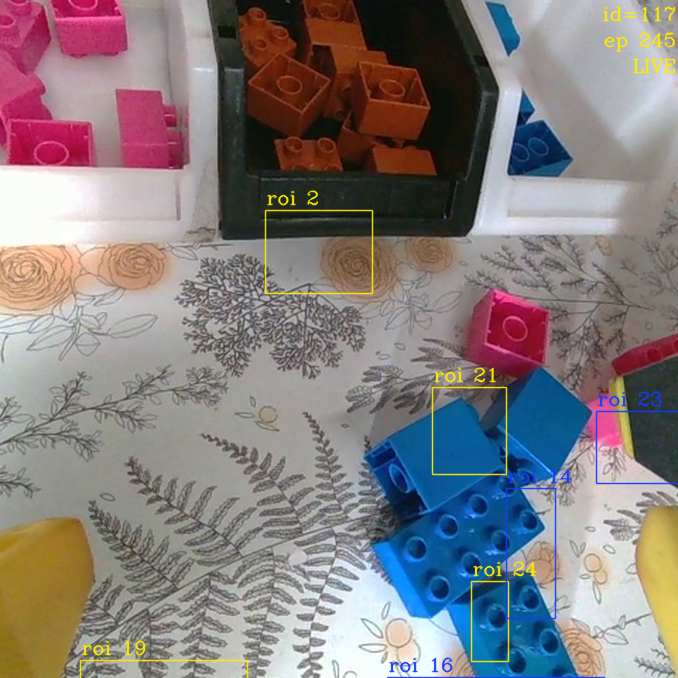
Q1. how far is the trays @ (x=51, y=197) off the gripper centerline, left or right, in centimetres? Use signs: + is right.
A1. -11.1

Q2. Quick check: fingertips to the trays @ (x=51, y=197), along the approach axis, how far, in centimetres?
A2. 13.0

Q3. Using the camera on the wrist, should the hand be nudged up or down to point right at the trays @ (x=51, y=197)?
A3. up

